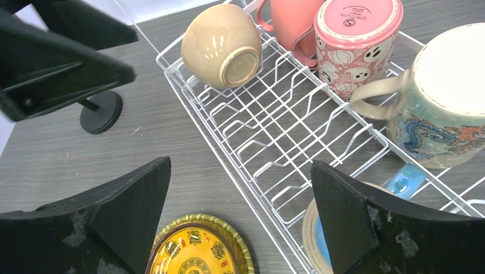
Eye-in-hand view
Which side of the patterned mug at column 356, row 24 is its near side to the gripper, left or right, as the camera sees it?
left

Suppose I mirror this picture across its horizontal axis. Would the patterned mug then appear on the left or right?
right

